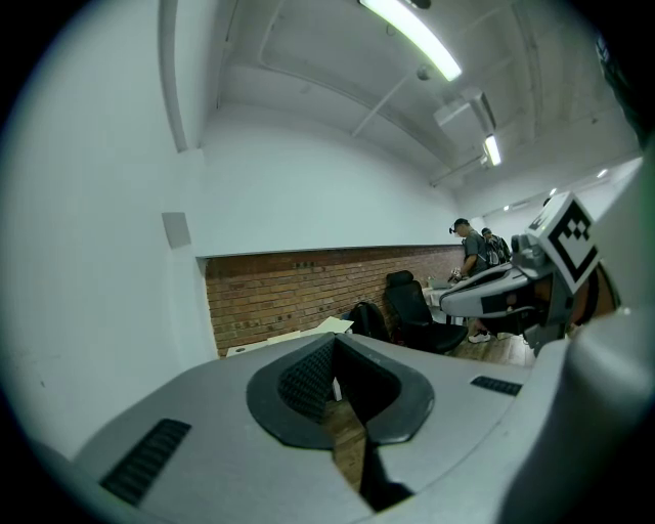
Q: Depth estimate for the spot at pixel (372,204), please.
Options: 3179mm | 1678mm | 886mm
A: 1678mm
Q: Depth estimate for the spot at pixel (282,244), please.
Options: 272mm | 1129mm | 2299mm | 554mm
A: 1129mm
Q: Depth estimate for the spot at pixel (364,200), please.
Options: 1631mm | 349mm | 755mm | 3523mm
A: 1631mm
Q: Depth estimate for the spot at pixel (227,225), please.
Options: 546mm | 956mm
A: 956mm
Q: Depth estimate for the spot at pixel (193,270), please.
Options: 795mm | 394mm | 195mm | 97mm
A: 795mm
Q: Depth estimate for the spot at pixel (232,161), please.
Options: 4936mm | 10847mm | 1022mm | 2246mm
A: 1022mm
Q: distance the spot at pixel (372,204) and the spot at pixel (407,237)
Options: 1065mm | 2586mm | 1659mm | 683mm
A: 683mm
